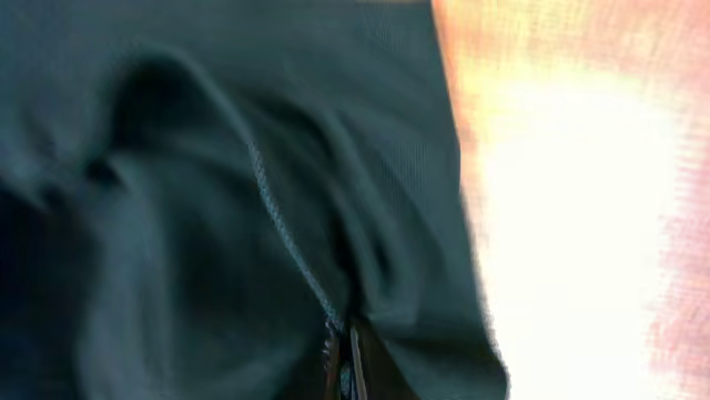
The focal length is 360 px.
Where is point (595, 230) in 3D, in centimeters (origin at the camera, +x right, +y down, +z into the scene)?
(9.5, 1.2, 13.9)

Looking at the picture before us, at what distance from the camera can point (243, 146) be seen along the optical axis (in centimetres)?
12.5

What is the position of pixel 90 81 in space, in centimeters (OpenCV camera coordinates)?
(-9.0, -4.0, 12.2)

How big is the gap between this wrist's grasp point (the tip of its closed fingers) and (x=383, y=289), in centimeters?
3.7

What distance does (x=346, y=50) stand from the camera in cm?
12.3

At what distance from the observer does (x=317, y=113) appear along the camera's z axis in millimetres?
125

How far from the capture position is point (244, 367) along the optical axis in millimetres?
137

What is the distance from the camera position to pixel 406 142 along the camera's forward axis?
127 mm

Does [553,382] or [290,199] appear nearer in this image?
[290,199]

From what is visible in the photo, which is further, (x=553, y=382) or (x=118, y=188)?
(x=553, y=382)

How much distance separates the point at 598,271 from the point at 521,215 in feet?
0.130

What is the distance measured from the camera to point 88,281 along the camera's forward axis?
0.133m

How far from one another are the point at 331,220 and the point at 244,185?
33mm

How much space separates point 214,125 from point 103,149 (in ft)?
0.132

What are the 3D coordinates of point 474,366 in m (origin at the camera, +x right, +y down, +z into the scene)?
(0.048, 0.065, 0.139)

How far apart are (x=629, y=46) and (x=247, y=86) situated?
13.7cm

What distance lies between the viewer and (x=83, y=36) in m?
0.120

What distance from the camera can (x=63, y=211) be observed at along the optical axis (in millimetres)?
129

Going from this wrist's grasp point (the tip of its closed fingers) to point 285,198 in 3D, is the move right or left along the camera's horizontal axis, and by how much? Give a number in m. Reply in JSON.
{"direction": "left", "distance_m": 0.023}

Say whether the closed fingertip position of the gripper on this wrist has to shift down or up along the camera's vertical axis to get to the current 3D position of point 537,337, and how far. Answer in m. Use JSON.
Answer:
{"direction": "down", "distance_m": 0.021}

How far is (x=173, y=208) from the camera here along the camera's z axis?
12.7 centimetres

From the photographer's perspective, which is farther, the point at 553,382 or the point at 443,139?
the point at 553,382

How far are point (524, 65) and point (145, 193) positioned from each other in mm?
143

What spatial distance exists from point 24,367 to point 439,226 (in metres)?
0.165

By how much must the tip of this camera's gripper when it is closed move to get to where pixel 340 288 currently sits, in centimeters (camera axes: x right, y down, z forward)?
(-0.4, -0.2, 3.7)
